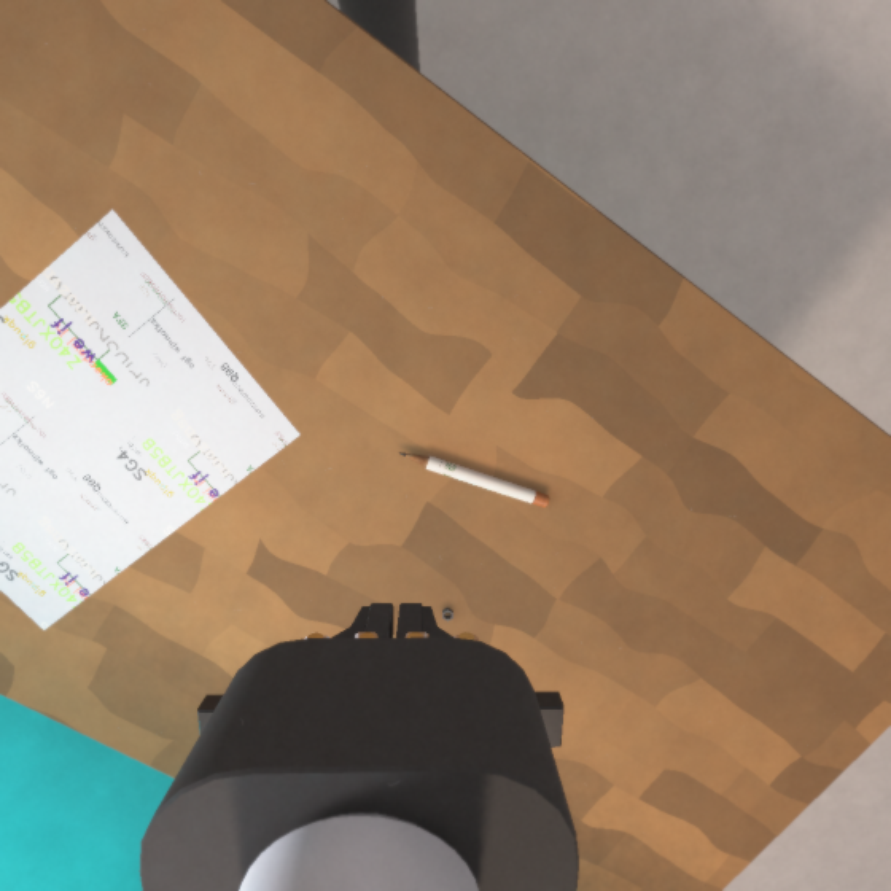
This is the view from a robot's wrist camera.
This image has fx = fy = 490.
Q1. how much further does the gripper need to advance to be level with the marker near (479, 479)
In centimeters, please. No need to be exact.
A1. 23 centimeters.

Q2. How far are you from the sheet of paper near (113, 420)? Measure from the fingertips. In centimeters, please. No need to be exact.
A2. 35 centimeters.

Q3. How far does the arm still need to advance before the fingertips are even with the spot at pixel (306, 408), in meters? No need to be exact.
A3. 0.24 meters.

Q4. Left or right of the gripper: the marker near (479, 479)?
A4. Right.

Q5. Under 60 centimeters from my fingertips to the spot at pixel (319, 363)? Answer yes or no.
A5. Yes.

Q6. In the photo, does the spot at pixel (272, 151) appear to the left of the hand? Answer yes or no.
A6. Yes.

